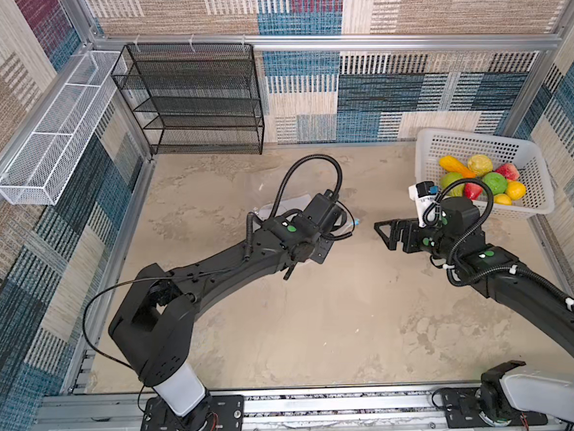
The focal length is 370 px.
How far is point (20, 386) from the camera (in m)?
0.72
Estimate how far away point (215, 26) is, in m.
0.94
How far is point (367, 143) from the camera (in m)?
1.26
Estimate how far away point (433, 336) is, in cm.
84.9
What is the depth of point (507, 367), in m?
0.67
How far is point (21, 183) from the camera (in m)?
0.69
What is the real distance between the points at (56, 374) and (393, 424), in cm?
73.3
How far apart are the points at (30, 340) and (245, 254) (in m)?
0.56
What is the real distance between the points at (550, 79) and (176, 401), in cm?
115.6
